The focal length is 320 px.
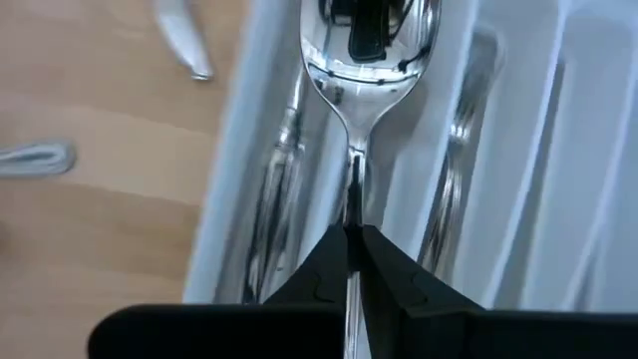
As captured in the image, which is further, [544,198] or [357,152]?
[544,198]

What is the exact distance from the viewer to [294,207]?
198mm

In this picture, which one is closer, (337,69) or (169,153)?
(337,69)

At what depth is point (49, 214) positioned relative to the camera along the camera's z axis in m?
0.190

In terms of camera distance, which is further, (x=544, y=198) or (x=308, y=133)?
(x=544, y=198)

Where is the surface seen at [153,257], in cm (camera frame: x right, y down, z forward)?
(-10.5, 4.8, 20.1)

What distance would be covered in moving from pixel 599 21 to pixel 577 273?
0.175m

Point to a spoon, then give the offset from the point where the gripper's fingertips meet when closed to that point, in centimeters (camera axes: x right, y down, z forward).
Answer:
(364,60), offset (0.3, -5.7, -0.7)

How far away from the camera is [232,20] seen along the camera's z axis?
21.2cm

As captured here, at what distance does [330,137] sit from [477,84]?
123 millimetres

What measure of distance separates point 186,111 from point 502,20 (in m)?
0.222

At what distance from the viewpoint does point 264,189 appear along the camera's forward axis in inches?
7.73

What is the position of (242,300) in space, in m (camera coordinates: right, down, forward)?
(-0.047, 0.072, 0.194)

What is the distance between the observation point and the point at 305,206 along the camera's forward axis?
0.199 meters

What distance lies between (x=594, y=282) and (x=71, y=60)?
374 millimetres

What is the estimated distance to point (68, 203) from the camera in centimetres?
19.2

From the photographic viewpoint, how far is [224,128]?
7.52 inches

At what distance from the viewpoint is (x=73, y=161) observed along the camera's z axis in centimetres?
19.3
